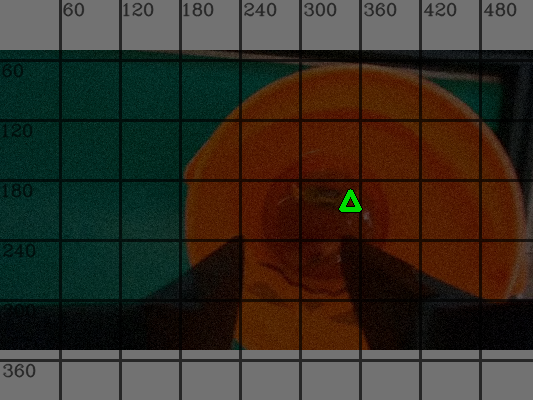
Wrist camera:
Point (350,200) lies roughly 0.136 m from the fingertips.
